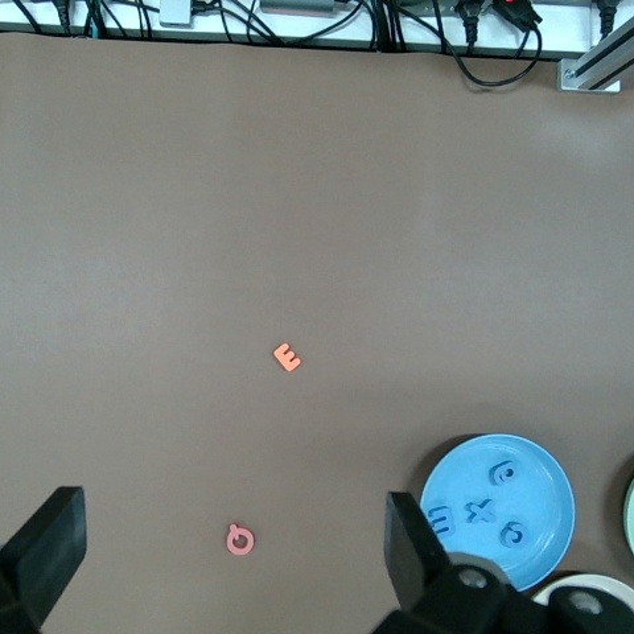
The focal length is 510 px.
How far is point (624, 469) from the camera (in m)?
0.664
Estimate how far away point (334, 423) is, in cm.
64.2
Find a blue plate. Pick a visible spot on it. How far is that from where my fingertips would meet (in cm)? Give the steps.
Where the fingertips would meet: pixel (236, 516), depth ≈ 16.4 cm
Blue plate: pixel (497, 502), depth ≈ 64.5 cm
Ahead = object depth - fingertip depth = 64.5 - 16.4 = 48.1 cm
Right of the fingertips ≈ 30.1 cm
Down from the fingertips ≈ 16.6 cm
Distance = √(ahead² + right² + down²) = √(48.1² + 30.1² + 16.6²) = 59.1 cm
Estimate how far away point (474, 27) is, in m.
0.647
